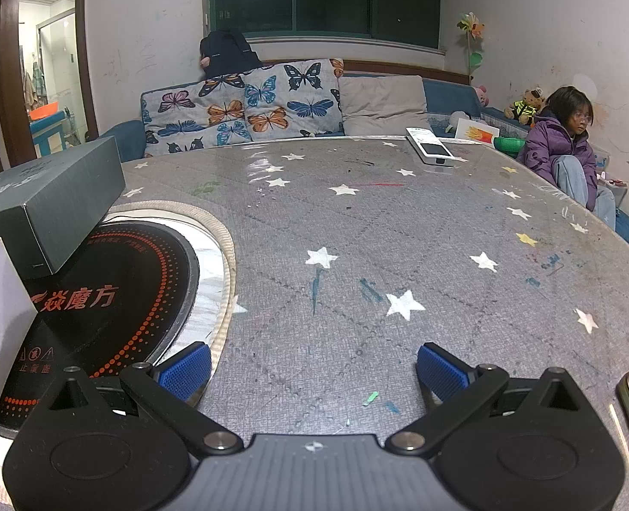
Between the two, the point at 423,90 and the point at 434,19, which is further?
the point at 434,19

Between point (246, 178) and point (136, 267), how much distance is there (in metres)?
0.171

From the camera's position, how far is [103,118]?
158.2 cm

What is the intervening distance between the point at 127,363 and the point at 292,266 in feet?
0.405

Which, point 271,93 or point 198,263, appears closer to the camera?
point 198,263

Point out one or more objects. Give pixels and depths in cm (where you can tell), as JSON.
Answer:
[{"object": "purple jacket", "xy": [567, 149]}, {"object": "dark grey box", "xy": [43, 200], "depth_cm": 19.3}, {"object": "round black cooktop", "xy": [99, 307], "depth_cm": 18.5}, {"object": "worktop", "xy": [357, 230], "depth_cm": 25.6}]

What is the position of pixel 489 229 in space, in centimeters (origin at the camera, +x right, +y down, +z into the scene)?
(16.1, -2.5, 26.4)

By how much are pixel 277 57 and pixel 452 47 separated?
1552mm

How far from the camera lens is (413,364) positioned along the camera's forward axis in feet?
0.494

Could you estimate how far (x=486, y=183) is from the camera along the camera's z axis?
0.359 meters

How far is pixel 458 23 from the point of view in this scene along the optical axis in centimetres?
185.1

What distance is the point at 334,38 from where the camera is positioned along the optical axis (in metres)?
2.141

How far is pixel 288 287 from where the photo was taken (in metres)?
0.199

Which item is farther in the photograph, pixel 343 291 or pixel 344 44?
pixel 344 44

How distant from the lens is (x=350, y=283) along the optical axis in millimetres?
203

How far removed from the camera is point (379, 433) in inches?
4.76

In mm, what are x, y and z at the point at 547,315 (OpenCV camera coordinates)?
(159, 39, 173)

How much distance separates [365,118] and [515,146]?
2.852 feet
